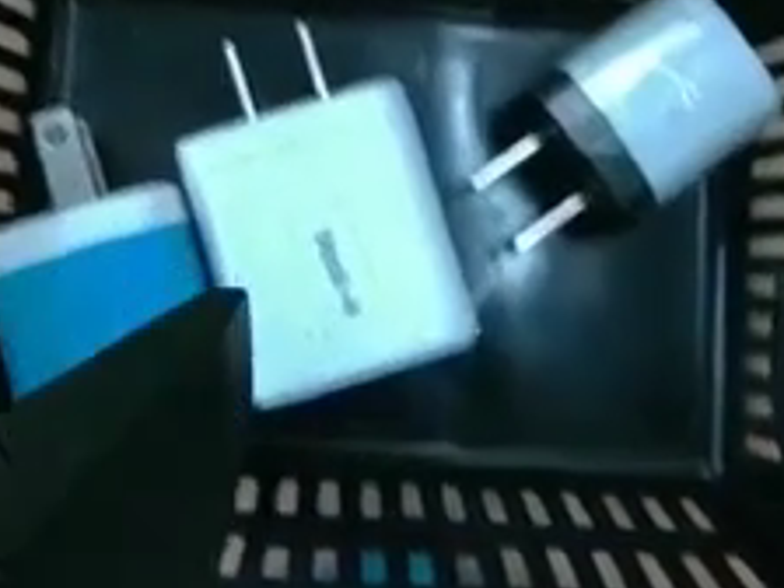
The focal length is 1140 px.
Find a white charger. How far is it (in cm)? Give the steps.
Position in the image: (306, 176)
Endpoints: (204, 242), (428, 170)
Size in the image = √((428 − 204)² + (242 − 170)²) = 235 px
Physical size ≈ 3.7 cm
Depth = focal length × physical size / size in the image = 1140 × 3.7 / 235 = 17.9 cm
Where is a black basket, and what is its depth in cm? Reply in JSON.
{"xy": [530, 491], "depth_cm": 19.2}
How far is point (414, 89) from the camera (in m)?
0.21
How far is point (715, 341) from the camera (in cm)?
20.5
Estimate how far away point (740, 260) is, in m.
0.20
